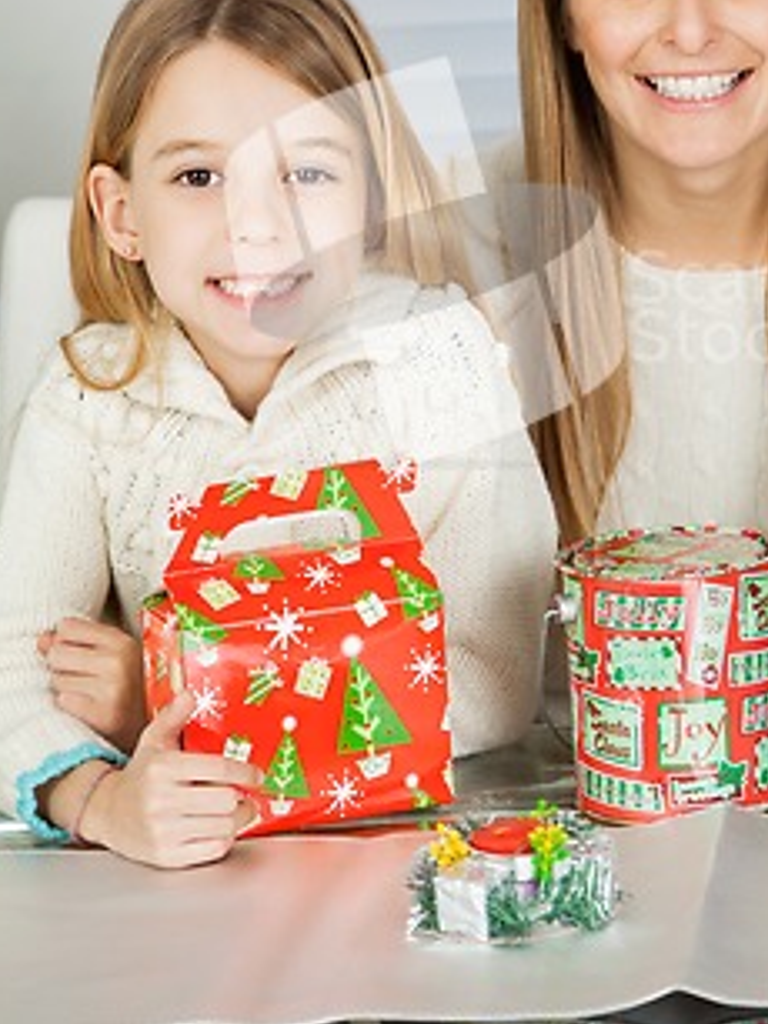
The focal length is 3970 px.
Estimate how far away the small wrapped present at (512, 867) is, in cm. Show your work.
Edge pixels: (409, 893), (614, 865)
True size ≈ 7.9 cm
Size in pixels = √((614 - 409)² + (893 - 865)²) = 207 px
Distance from the camera = focal length · true size / size in pixels = 3970 · 7.9 / 207 = 151.5 cm
